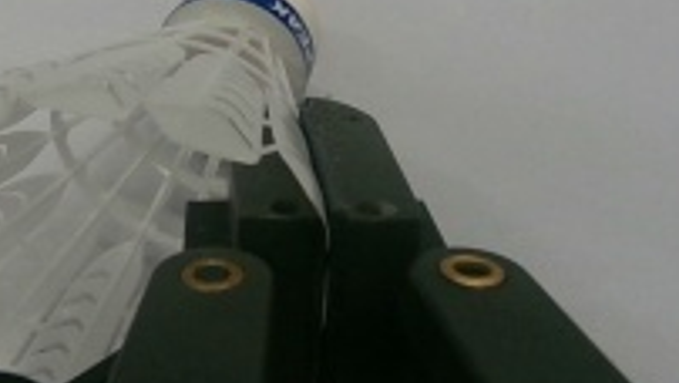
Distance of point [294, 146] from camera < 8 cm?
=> No
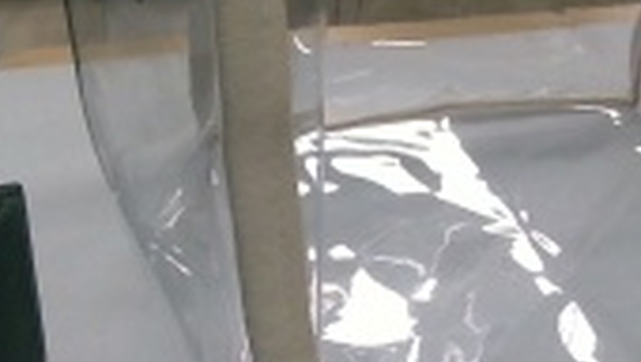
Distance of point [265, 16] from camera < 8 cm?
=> No
